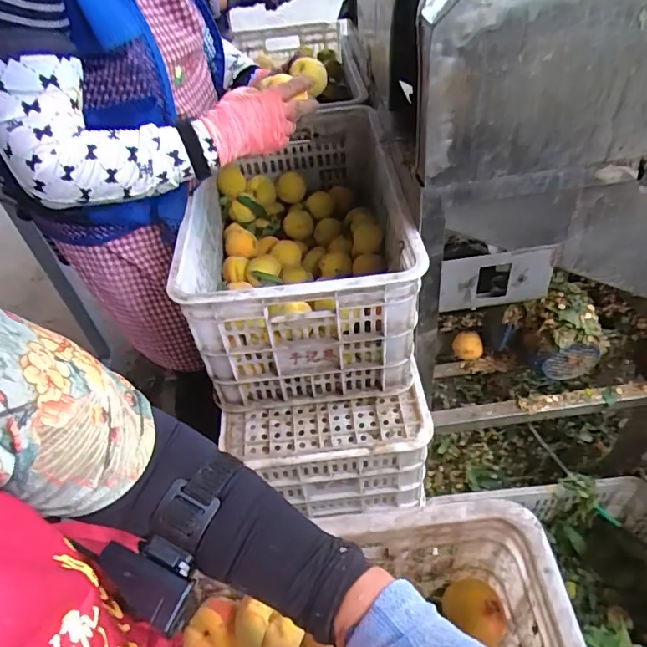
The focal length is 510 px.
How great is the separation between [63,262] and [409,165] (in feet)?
2.007

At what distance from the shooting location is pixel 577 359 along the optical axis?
115.2 centimetres

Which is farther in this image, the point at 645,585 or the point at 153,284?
the point at 645,585

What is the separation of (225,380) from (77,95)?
451mm

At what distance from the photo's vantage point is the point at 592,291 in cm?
137.9

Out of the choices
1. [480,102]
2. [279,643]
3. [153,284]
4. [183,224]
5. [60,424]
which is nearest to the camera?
[60,424]

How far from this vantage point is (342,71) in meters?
1.286

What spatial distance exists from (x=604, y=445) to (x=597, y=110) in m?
1.251

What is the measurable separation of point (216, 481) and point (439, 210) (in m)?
0.534

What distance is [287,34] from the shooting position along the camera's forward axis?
1322 mm

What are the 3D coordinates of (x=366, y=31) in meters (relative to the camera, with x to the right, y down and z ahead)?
(0.091, -0.616, 1.082)

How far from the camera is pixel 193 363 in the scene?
1.014 metres

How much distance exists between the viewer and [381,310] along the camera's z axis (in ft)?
2.464

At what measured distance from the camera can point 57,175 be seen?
61.4 centimetres

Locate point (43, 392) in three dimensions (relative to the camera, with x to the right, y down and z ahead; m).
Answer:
(-0.143, 0.035, 0.263)

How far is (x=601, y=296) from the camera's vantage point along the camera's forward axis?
1376mm

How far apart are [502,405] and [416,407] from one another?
385 millimetres

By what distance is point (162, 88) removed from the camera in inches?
27.21

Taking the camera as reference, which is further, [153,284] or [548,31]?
[153,284]

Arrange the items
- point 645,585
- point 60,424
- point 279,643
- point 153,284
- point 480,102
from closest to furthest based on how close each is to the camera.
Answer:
point 60,424
point 279,643
point 480,102
point 153,284
point 645,585

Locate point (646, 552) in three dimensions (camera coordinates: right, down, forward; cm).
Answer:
(76.7, 54.3, 122.0)

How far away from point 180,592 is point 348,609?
109 millimetres

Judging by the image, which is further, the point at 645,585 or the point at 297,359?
the point at 645,585
